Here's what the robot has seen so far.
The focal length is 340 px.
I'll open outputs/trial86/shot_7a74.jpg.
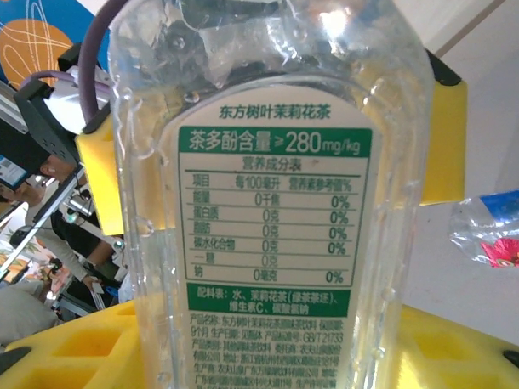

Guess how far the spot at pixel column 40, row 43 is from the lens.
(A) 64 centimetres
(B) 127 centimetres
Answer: A
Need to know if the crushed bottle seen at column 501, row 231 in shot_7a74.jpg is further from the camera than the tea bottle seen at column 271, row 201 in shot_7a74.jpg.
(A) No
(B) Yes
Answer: B
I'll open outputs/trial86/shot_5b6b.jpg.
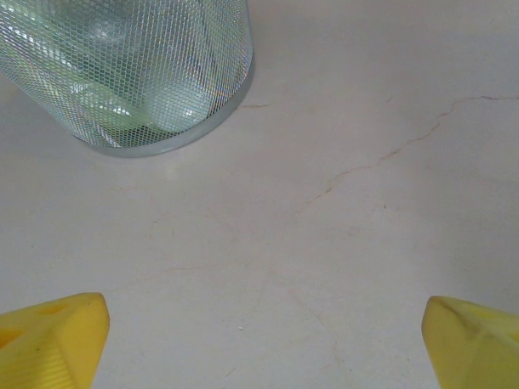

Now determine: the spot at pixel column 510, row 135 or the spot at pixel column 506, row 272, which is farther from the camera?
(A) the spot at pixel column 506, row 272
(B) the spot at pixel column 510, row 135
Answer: B
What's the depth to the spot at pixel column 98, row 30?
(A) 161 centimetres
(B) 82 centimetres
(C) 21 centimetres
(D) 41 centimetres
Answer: C
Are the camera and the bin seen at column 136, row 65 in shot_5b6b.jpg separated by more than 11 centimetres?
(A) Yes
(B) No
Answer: A
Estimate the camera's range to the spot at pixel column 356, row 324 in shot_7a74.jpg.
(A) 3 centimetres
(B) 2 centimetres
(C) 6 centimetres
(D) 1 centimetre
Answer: C
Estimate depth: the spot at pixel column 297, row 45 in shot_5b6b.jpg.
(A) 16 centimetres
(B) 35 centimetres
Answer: B
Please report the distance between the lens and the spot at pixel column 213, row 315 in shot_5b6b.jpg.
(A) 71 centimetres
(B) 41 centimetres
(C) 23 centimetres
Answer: C
